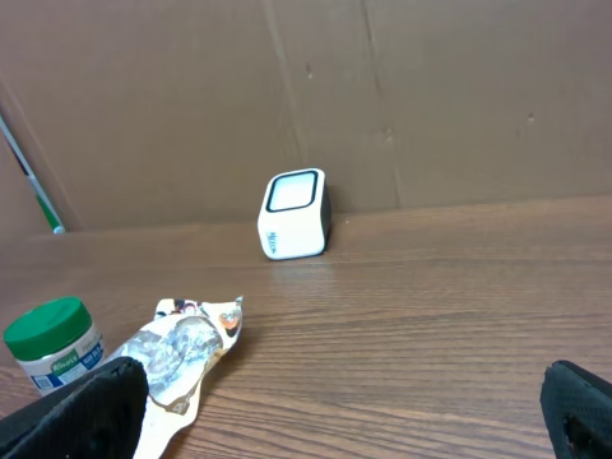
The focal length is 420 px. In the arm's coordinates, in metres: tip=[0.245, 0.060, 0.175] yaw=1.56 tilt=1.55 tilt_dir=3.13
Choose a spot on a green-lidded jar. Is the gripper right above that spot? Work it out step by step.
Green-lidded jar: at (54, 343)
Spot straight below the gripper: below the image
Offset right in the image ~ -0.295 m
Offset up in the image ~ 0.216 m
Image right, in the arm's axes = (cos(yaw), sin(yaw)) = (cos(1.56), sin(1.56)) = (0.011, 1.000)
Image up, in the arm's axes = (-sin(yaw), cos(yaw)) = (-1.000, 0.011)
Move = offset right * image right + offset up * image up = -0.295 * (0.011, 1.000) + 0.216 * (-1.000, 0.011) = (-0.219, -0.293) m
Target = tip + move = (0.245, 0.060) + (-0.219, -0.293) = (0.026, -0.233) m
Distance to move = sqrt((-0.219)**2 + (-0.293)**2) = 0.366 m
Lined up (within 0.02 m)? 0.366 >= 0.02, so no
